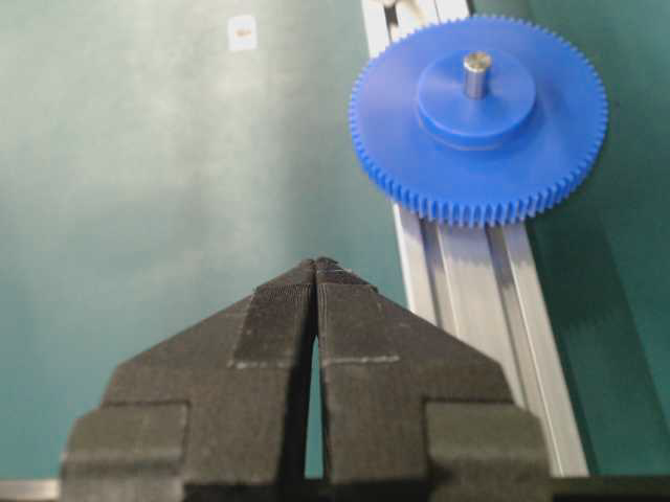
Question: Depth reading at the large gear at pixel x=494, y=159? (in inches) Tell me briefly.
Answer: Looks like 11.7 in.

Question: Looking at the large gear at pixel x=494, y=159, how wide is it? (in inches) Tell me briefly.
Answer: Just about 4.5 in.

